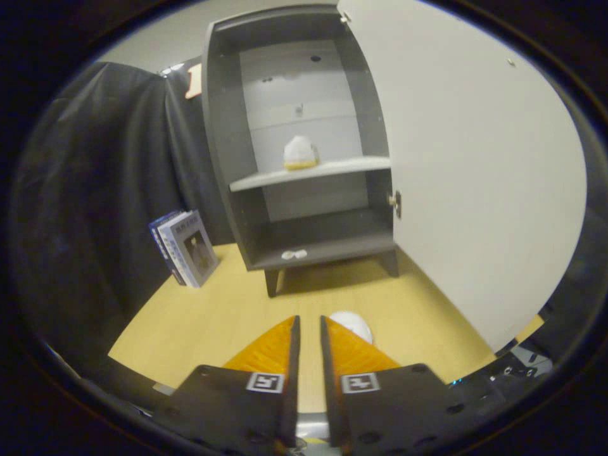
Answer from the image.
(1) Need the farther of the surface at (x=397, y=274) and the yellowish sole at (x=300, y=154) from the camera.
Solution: surface at (x=397, y=274)
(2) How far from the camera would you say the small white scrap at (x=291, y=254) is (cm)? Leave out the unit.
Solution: 48.6
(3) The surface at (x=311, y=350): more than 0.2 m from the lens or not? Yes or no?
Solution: yes
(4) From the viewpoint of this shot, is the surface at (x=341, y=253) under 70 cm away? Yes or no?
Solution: yes
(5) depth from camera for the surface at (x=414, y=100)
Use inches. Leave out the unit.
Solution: 8.9
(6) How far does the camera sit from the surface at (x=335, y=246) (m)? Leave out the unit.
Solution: 0.490
